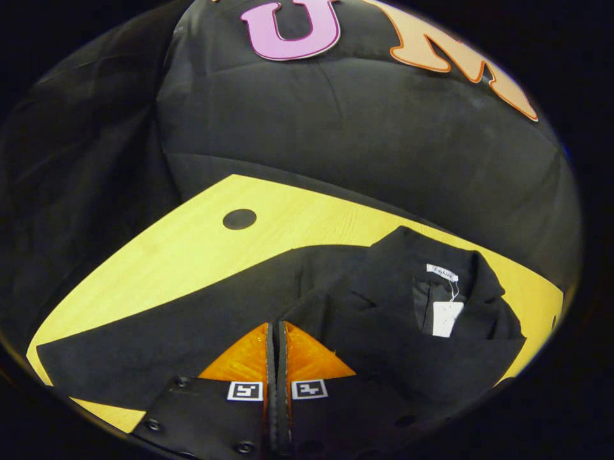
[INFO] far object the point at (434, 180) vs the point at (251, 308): The point at (434, 180).
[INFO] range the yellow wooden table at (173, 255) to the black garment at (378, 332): 9.4 in.
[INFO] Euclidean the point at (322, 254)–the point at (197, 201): 8.5 in.
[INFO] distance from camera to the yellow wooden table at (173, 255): 8.2 in.
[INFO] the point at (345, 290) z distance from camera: 7.7 in.
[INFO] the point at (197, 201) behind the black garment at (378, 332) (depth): 5.5 in.
